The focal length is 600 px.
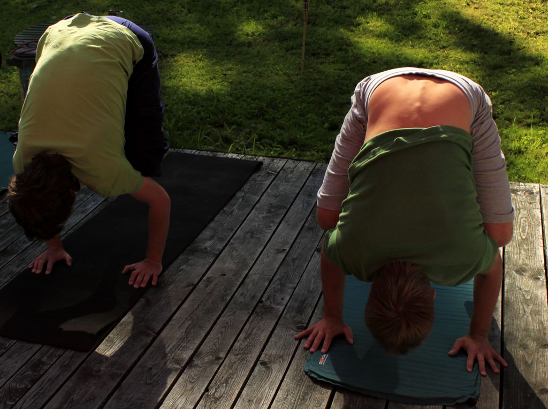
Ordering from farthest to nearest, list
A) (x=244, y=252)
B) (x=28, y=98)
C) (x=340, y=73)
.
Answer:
1. (x=340, y=73)
2. (x=244, y=252)
3. (x=28, y=98)

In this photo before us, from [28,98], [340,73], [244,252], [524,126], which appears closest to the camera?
[28,98]

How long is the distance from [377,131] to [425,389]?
2.87 feet

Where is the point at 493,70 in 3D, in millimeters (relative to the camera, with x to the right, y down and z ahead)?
(1892, -1153, 5180)

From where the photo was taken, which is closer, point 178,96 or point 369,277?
point 369,277

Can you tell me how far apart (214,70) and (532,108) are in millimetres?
2703

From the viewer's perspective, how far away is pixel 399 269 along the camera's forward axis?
1.58 meters

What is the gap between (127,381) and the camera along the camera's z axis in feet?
6.72

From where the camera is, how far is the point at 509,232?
1886 mm

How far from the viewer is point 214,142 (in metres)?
4.25

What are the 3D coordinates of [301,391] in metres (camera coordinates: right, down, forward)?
(0.09, 0.62, 1.99)

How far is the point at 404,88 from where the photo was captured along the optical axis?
1729 mm

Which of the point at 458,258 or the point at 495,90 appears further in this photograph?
the point at 495,90

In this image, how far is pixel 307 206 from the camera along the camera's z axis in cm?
314

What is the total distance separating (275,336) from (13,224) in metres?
1.61

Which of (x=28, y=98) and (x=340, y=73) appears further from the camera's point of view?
(x=340, y=73)

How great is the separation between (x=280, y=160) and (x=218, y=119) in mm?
1069

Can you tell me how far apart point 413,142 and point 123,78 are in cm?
118

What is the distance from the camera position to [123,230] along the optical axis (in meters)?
2.94

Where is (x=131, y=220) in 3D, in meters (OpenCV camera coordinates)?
(-0.72, 0.08, 3.03)

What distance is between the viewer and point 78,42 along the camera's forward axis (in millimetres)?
2150

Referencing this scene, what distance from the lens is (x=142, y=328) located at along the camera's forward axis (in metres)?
2.29

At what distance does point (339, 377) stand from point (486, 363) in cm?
52
